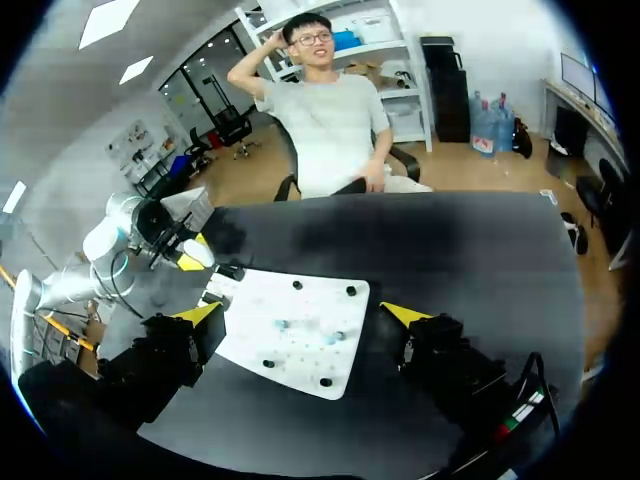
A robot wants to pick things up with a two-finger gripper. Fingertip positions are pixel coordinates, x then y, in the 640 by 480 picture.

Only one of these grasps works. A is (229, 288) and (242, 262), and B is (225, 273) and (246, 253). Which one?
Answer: A

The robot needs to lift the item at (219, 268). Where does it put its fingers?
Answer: [[227, 284], [237, 264]]

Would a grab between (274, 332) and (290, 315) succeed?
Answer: Yes

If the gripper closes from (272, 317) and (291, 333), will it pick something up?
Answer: Yes

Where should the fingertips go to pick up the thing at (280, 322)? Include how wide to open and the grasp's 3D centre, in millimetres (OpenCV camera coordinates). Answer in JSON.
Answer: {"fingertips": [[274, 333], [289, 314]], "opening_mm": 35, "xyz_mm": [-35, 124, 269]}

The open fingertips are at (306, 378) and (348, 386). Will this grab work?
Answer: Yes

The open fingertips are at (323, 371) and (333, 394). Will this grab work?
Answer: No

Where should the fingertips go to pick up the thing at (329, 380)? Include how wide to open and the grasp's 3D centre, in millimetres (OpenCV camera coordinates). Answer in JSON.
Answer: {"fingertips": [[321, 394], [331, 370]], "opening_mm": 33, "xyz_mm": [21, 170, 197]}

